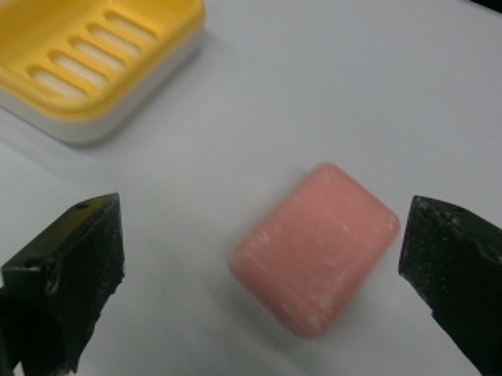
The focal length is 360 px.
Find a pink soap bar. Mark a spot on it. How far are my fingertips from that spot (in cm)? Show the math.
Where the fingertips would meet: pixel (254, 220), depth ≈ 11.2 cm
Pink soap bar: pixel (305, 257), depth ≈ 16.0 cm
Forward = object depth - fingertip depth = 16.0 - 11.2 = 4.8 cm
Right of the fingertips ≈ 2.6 cm
Down from the fingertips ≈ 1.9 cm
Distance = √(forward² + right² + down²) = √(4.8² + 2.6² + 1.9²) = 5.8 cm
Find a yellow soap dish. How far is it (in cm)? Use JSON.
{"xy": [65, 59], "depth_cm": 22.0}
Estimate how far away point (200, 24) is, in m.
0.22
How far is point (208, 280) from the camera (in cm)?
17.8
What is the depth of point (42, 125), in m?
0.19
